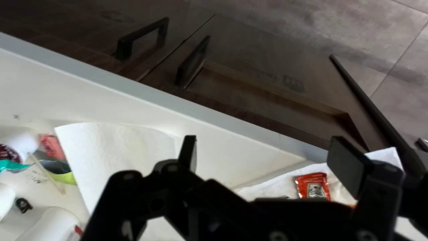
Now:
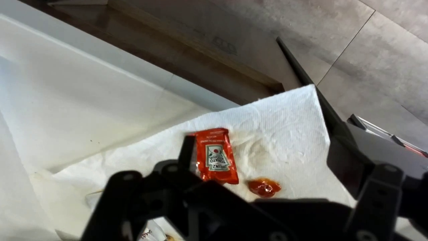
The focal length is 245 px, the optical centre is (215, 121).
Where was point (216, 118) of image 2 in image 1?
[318, 166]
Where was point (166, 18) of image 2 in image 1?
[245, 68]
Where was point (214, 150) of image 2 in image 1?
[314, 187]
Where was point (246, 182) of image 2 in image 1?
hidden
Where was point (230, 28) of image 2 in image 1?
[290, 59]
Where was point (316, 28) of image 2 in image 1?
[369, 40]
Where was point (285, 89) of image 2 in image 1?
[352, 119]
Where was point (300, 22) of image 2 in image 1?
[352, 36]
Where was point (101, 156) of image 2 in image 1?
hidden
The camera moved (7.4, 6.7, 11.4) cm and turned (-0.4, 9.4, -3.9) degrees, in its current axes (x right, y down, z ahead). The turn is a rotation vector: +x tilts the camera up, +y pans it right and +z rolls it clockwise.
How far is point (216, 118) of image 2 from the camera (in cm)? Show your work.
In image 1: (318, 166)
Lens distortion: small
Without the rotation = (318, 166) rotated by (0.4, -9.4, 3.9) degrees = (270, 167)
Disparity in x = 270 − 216 = 54 px
Pixels from centre = 270 − 215 = 55 px
Depth = (focal length × move right − pixels from centre × move ahead) / disparity = (245 × 7.4 − 55 × 11.4) / 54 = (1813 − 627) / 54 = 1186 / 54 = 22.0 cm
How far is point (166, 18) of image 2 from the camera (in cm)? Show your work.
In image 1: (245, 68)
Lens distortion: small
Without the rotation = (245, 68) rotated by (0.4, -9.4, 3.9) degrees = (208, 67)
Disparity in y = 67 − 18 = 49 px
Pixels from centre = 67 − 121 = -54 px
Depth = (focal length × move down − pixels from centre × move ahead) / disparity = (245 × 6.7 − (-54) × 11.4) / 49 = (1641.5 − (-615.6)) / 49 = 2257.1 / 49 = 46.1 cm
